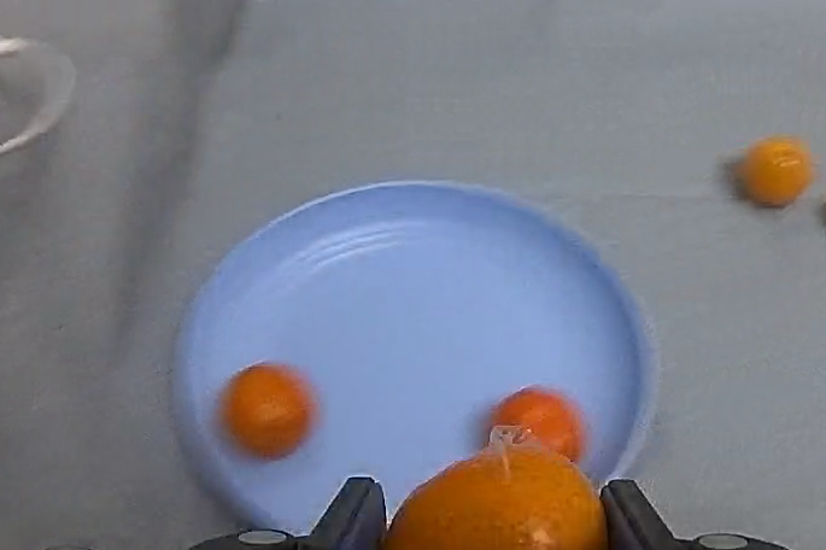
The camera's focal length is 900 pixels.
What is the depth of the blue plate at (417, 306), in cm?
38.4
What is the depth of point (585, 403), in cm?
37.7
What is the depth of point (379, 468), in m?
0.355
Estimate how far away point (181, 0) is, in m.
0.421
